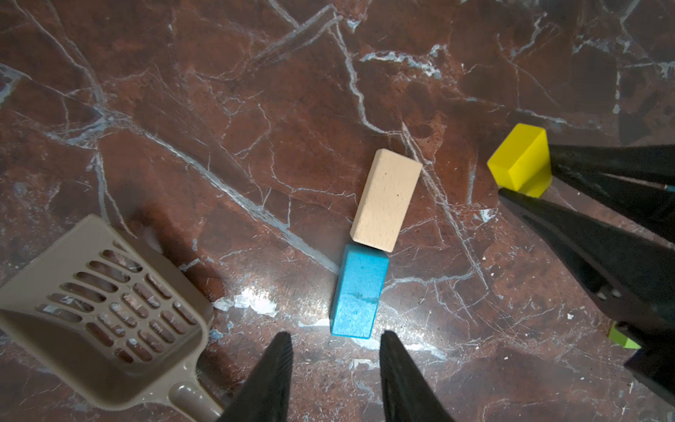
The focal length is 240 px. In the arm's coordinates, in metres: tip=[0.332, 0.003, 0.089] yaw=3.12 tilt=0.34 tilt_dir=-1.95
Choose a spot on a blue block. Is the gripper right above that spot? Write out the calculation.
Blue block: pixel (364, 261)
Going straight down, the gripper lands at: (323, 266)
Gap right in the picture ≈ 0.027 m
Gap up in the picture ≈ 0.008 m
Picture right, in the arm's axes = (cos(yaw), sin(yaw)) = (cos(3.12), sin(3.12)) = (-1.000, 0.022)
Picture up, in the arm's axes = (-sin(yaw), cos(yaw)) = (-0.022, -1.000)
Move = gap right × picture right + gap up × picture up = 0.027 × (-1.000, 0.022) + 0.008 × (-0.022, -1.000) = (-0.027, -0.007) m
New position = tip + move = (0.332, 0.003) + (-0.027, -0.007) = (0.305, -0.004) m
Distance to move = √((-0.027)² + (-0.007)²) = 0.028 m
Lined up (within 0.02 m)? 0.028 ≥ 0.02, so no
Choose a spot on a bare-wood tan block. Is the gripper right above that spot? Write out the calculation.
Bare-wood tan block: pixel (394, 170)
Going straight down, the gripper lands at: (323, 266)
Gap right in the picture ≈ 0.046 m
Gap up in the picture ≈ 0.064 m
Picture right, in the arm's axes = (cos(yaw), sin(yaw)) = (cos(3.12), sin(3.12)) = (-1.000, 0.022)
Picture up, in the arm's axes = (-sin(yaw), cos(yaw)) = (-0.022, -1.000)
Move = gap right × picture right + gap up × picture up = 0.046 × (-1.000, 0.022) + 0.064 × (-0.022, -1.000) = (-0.047, -0.063) m
New position = tip + move = (0.332, 0.003) + (-0.047, -0.063) = (0.285, -0.060) m
Distance to move = √((-0.047)² + (-0.063)²) = 0.079 m
Lined up (within 0.02 m)? 0.079 ≥ 0.02, so no
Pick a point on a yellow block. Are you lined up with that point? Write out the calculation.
Yellow block: pixel (519, 164)
Going straight down, the gripper lands at: (323, 266)
Gap right in the picture ≈ 0.095 m
Gap up in the picture ≈ 0.067 m
Picture right, in the arm's axes = (cos(yaw), sin(yaw)) = (cos(3.12), sin(3.12)) = (-1.000, 0.022)
Picture up, in the arm's axes = (-sin(yaw), cos(yaw)) = (-0.022, -1.000)
Move = gap right × picture right + gap up × picture up = 0.095 × (-1.000, 0.022) + 0.067 × (-0.022, -1.000) = (-0.096, -0.065) m
New position = tip + move = (0.332, 0.003) + (-0.096, -0.065) = (0.236, -0.062) m
Distance to move = √((-0.096)² + (-0.065)²) = 0.116 m
Lined up (within 0.02 m)? 0.116 ≥ 0.02, so no
